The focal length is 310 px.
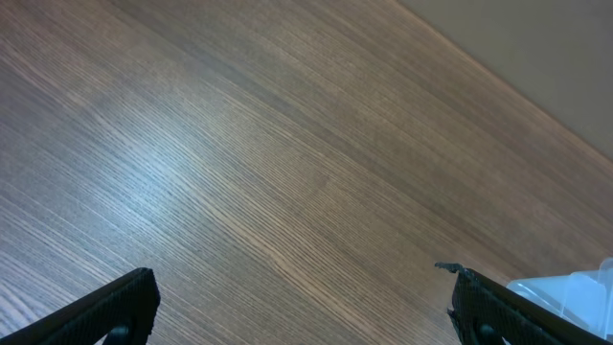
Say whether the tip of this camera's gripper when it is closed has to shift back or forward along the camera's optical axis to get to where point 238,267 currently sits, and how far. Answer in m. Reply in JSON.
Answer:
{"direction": "forward", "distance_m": 0.161}

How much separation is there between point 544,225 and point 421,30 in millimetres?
284

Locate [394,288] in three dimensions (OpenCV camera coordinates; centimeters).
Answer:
(7.9, 10.5, 28.2)

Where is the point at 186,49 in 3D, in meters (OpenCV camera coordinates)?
(-0.123, -0.126, 0.315)

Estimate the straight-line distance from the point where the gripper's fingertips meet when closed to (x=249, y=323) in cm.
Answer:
17.7

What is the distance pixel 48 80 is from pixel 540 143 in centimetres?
54.5

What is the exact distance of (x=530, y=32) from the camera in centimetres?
37.1

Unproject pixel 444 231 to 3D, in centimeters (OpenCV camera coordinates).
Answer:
(14.0, 5.9, 31.6)

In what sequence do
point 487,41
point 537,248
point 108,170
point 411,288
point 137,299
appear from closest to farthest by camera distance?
point 137,299 → point 108,170 → point 411,288 → point 537,248 → point 487,41

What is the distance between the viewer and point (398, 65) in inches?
14.97

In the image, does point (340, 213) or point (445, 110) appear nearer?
point (340, 213)

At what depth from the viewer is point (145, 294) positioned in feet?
0.292

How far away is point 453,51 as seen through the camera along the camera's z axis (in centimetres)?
41.5

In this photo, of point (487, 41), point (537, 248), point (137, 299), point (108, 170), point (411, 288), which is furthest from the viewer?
point (487, 41)

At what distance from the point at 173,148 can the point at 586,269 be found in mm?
457

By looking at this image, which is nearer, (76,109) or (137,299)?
(137,299)

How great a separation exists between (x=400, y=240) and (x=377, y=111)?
14.2cm

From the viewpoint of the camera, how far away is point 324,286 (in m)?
0.268

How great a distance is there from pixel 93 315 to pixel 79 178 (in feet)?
0.748

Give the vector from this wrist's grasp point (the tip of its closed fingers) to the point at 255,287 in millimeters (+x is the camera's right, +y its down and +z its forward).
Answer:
(-42, 59, 159)

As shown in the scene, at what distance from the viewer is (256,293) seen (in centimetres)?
25.2

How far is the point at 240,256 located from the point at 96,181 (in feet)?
0.435

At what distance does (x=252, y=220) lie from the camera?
0.892 feet

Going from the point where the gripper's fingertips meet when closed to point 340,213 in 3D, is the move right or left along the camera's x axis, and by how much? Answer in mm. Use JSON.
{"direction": "right", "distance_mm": 32}

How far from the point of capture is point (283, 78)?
0.332m

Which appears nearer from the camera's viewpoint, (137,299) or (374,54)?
(137,299)

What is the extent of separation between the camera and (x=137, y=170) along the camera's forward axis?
10.33 inches
